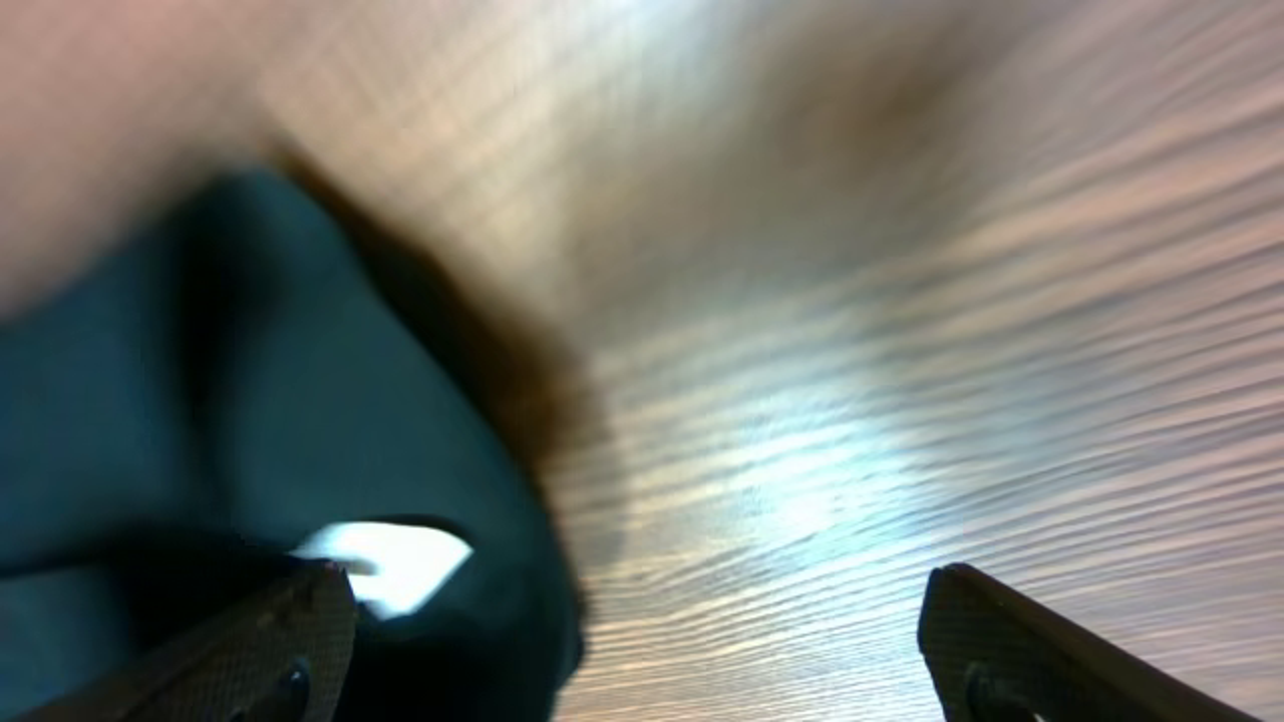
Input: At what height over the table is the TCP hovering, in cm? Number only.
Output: 8.7
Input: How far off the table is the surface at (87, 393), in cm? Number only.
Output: 3.0
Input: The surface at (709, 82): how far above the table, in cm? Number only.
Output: 0.0
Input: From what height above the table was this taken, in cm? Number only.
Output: 15.4
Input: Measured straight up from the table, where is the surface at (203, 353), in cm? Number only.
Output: 1.9
